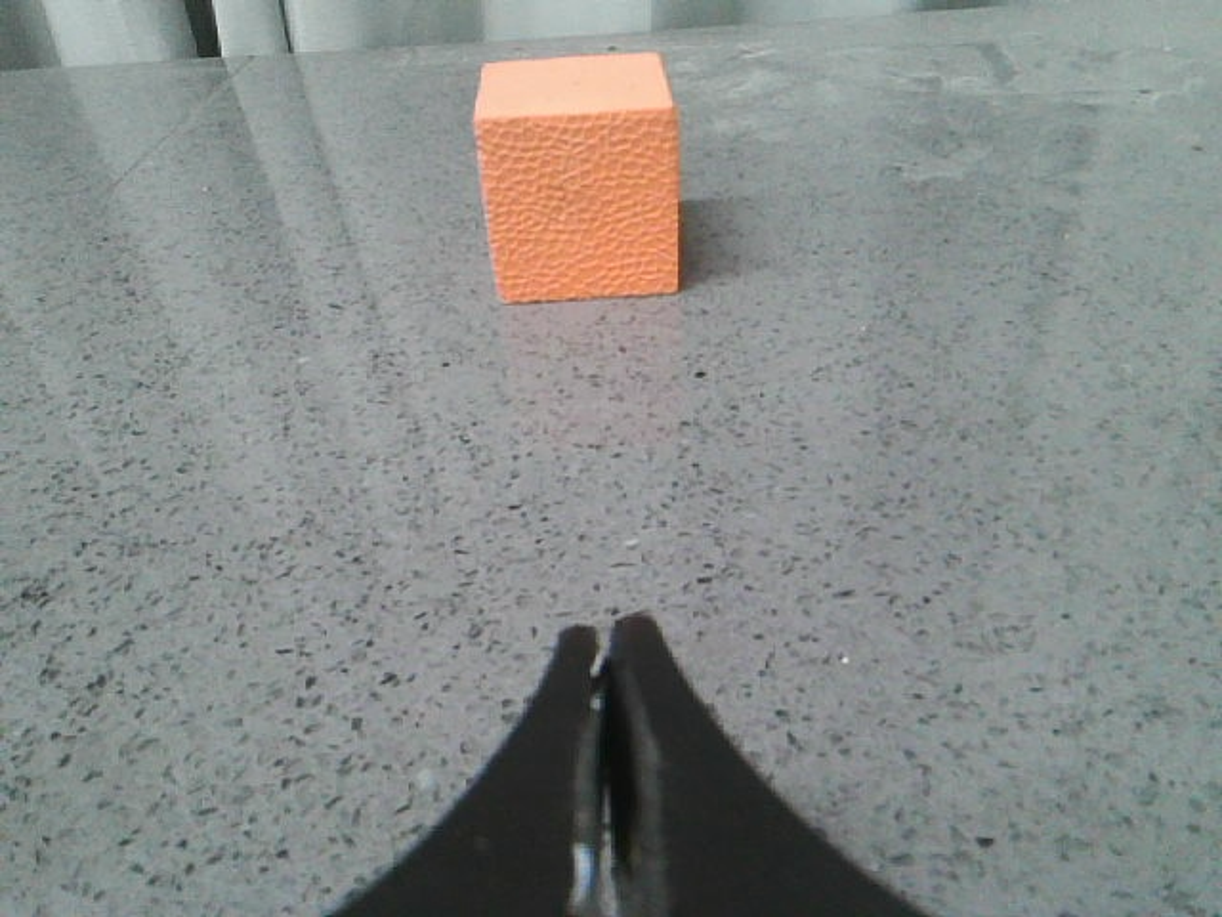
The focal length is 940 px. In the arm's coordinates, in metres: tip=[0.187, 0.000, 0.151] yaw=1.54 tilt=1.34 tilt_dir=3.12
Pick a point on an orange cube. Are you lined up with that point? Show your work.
Orange cube: at (577, 176)
Where the gripper would land if lowered straight down: (649, 910)
Error right in the image ≈ -0.012 m
Error up in the image ≈ 0.199 m
Image right, in the arm's axes = (cos(yaw), sin(yaw)) = (cos(1.54), sin(1.54)) = (0.031, 1.000)
Image up, in the arm's axes = (-sin(yaw), cos(yaw)) = (-1.000, 0.031)
Move = error right · image right + error up · image up = -0.012 · (0.031, 1.000) + 0.199 · (-1.000, 0.031) = (-0.199, -0.006) m
Target = tip + move = (0.187, 0.000) + (-0.199, -0.006) = (-0.012, -0.006) m
Distance to move = √((-0.199)² + (-0.006)²) = 0.199 m
Lined up (within 0.02 m)? 0.199 ≥ 0.02, so no
